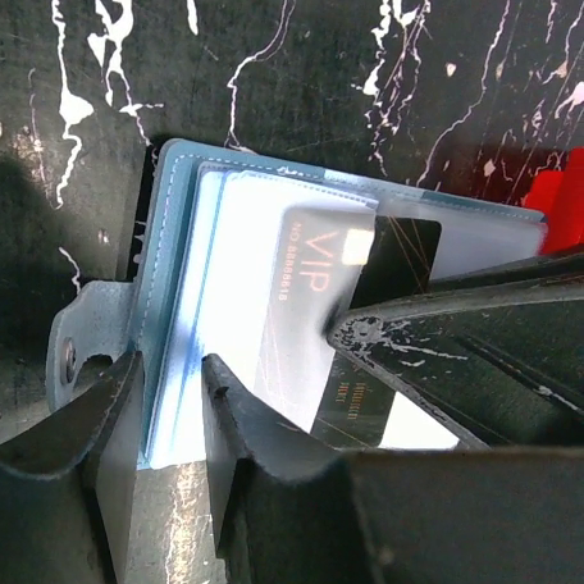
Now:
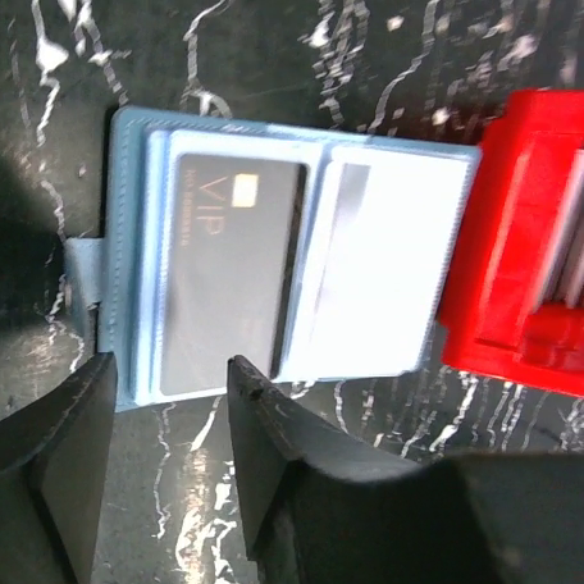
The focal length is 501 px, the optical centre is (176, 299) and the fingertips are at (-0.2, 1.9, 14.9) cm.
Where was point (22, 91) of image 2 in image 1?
[41, 148]
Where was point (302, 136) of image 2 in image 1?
[362, 186]
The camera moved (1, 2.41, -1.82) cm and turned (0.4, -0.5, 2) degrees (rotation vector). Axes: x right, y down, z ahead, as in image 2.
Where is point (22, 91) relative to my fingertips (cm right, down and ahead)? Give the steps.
Match in image 1: (41, 148)
Lens distortion: small
Without the rotation = (41, 148) rotated by (-0.4, 0.5, -2) degrees = (41, 157)
Shift in y = 157 - 91 = 66 px
Pixels from centre = 157 - 299 = -142 px
Depth = (focal length · move down - pixels from centre · move ahead) / shift = (501 · 2.41 - (-142) · (-1.82)) / 66 = (1207.41 - 258.44) / 66 = 948.97 / 66 = 14.4 cm
Right of the camera = (x - centre x) · depth / focal length = (22 - 176) · 14.4 / 501 = -4.4 cm
Down from the camera = (y - centre y) · depth / focal length = (91 - 299) · 14.4 / 501 = -6.0 cm
From the fingertips = (right, down, depth) - fingertips = (-4.4, -6.0, 14.4) - (-0.2, 1.9, 14.9) = (-4.2, -7.9, -0.5) cm
Between the fingers? no
